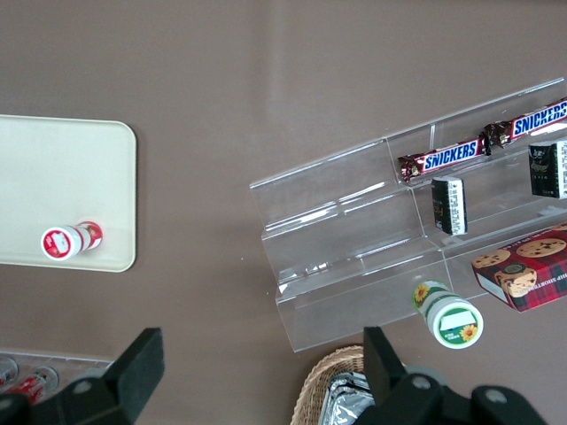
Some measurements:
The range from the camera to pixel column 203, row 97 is 57.5cm.
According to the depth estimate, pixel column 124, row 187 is 60.2cm from the camera.
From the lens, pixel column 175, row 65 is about 57.0cm away.
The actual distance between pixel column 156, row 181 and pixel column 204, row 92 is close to 16.9cm.
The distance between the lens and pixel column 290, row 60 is 56.0cm.
